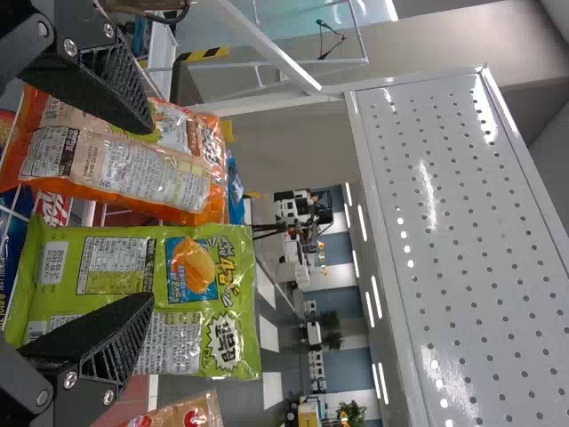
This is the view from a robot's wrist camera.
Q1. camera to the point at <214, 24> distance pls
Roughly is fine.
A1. Roughly 247 cm.

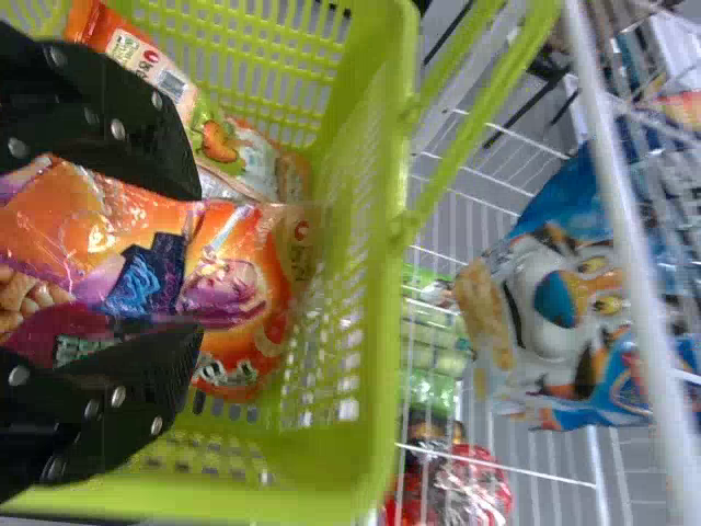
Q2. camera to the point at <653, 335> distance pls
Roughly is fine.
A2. Roughly 17 cm.

